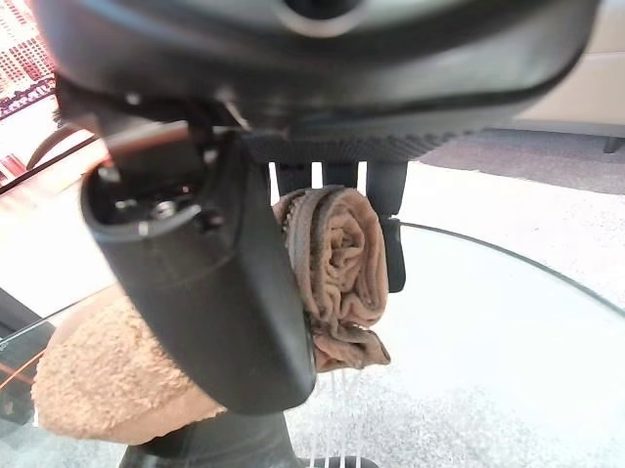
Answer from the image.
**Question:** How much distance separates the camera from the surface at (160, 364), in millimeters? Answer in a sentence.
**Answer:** Measured from the camera, the surface at (160, 364) is 99 millimeters away.

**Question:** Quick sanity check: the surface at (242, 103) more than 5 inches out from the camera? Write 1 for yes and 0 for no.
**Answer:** 0

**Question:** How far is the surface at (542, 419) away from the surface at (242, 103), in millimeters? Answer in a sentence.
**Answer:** The surface at (242, 103) lies at a distance from the surface at (542, 419) of about 523 millimeters.

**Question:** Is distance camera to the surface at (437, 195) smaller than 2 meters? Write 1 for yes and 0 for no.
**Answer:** 1

